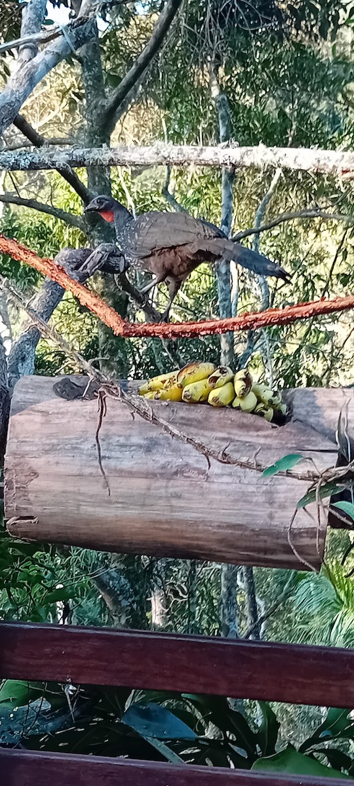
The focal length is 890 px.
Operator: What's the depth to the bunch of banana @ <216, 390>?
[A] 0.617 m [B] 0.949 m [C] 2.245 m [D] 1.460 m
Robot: C
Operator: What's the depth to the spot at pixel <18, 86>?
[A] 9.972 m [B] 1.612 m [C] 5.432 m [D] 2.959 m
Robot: D
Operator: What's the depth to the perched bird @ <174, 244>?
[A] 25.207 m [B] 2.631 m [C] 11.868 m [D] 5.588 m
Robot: B
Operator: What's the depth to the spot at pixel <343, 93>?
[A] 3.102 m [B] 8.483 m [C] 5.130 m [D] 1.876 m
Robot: A
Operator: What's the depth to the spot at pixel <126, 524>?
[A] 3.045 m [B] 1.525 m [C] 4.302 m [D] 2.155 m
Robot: D
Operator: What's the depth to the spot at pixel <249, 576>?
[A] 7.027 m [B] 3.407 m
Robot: B
